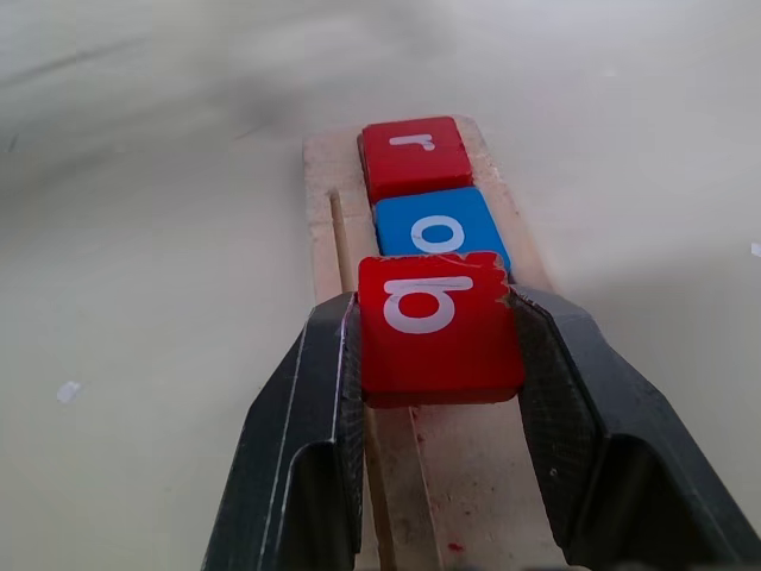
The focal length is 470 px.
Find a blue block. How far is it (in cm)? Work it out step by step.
Position in the image: (445, 220)
Opposite edges: (376, 215), (495, 229)
Apparent span = sqrt((495 - 376)**2 + (229 - 215)**2) = 120 px
Physical span ~ 3.3 cm
Depth = focal length * physical span / apparent span = 470 * 3.3 / 120 = 12.9 cm
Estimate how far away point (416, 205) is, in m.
0.135
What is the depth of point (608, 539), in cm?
6.3
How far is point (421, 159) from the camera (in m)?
0.144
